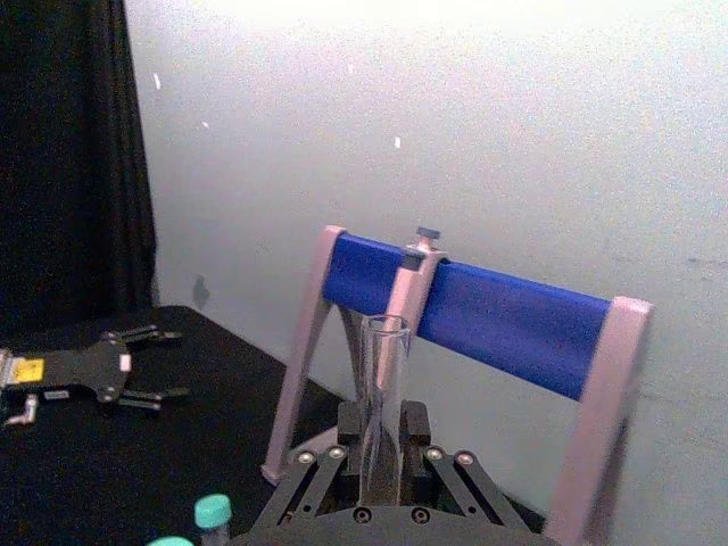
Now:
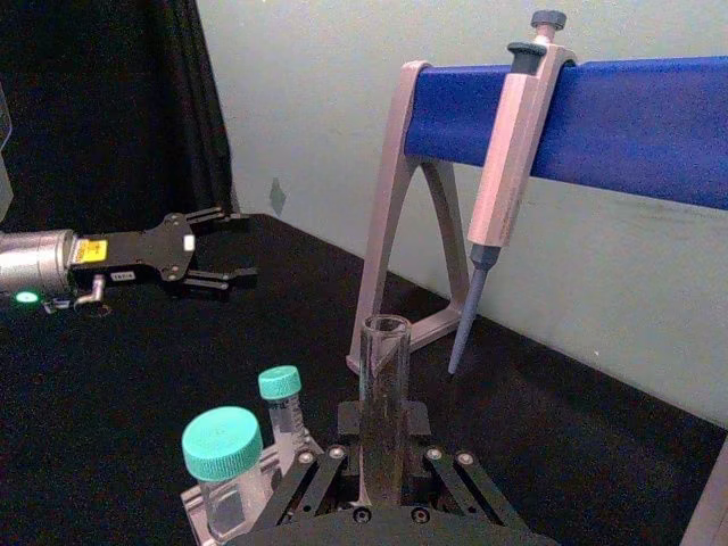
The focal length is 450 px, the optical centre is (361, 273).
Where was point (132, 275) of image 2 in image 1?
[66, 394]
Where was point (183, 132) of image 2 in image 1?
[110, 223]
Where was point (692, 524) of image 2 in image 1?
out of view
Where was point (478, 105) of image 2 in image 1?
[381, 273]
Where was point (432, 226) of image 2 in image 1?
[344, 341]
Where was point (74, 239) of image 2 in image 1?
[9, 358]
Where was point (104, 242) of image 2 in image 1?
[40, 362]
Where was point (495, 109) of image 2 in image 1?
[393, 279]
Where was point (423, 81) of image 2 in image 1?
[341, 243]
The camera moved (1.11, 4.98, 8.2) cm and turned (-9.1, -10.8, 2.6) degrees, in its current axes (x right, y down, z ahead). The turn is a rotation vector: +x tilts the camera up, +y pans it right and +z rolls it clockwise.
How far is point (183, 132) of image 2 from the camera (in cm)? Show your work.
Match in image 1: (110, 223)
Lens distortion: small
With the camera's turn undone = (110, 223) rotated by (9.1, 10.8, -2.6) degrees = (203, 165)
Shift in y = 165 − 132 = 33 px
Pixels from centre = 165 − 273 = -108 px
Depth = (focal length × move down − pixels from centre × move ahead) ÷ shift = (450 × 4.98 − (-108) × 8.2) ÷ 33 = (2241 − (-885.6)) ÷ 33 = 3126.6 ÷ 33 = 94.7 cm
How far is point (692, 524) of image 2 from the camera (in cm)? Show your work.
Match in image 1: out of view, so can't triangulate
Depth by eye ≈ 22.0 cm
